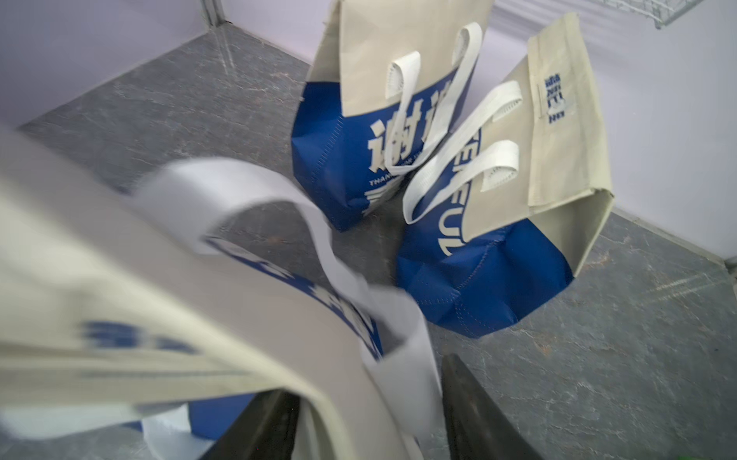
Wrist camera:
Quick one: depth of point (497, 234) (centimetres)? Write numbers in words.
Twenty-two centimetres

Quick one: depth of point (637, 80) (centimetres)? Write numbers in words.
Thirty-seven centimetres

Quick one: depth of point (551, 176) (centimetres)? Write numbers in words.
Fifteen centimetres

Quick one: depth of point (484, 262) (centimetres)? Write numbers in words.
Twenty-five centimetres

